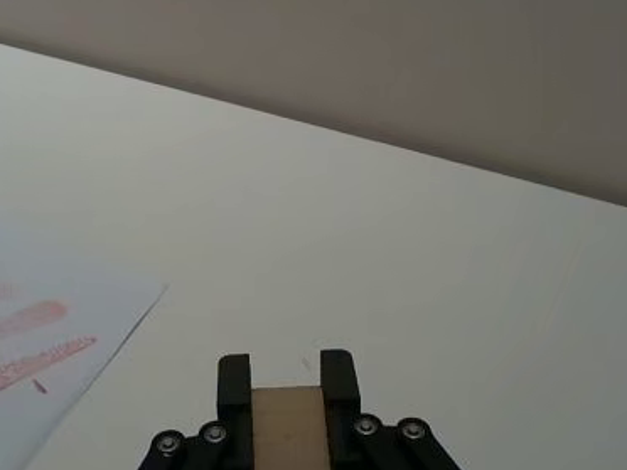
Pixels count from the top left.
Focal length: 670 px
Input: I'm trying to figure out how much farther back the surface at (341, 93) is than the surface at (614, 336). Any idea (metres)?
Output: Approx. 0.102 metres
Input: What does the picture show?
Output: A black gripper holds a flat tan piece over a white surface, with a sheet of paper bearing reddish marks at the left.
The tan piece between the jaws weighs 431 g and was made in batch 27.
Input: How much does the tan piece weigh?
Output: The tan piece weighs 431 g.
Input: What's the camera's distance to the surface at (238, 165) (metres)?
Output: Approx. 0.341 metres
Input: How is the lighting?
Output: Dim and fairly even.
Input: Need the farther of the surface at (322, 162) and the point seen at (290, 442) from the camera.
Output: The surface at (322, 162)
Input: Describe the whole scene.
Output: A plain white surface fills most of the view, with a grey-brown area beyond its slanted edge at the top. At the left lies part of a white sheet with reddish marks. At the bottom, two black gripper jaws hold a tan, wood-coloured piece between them.
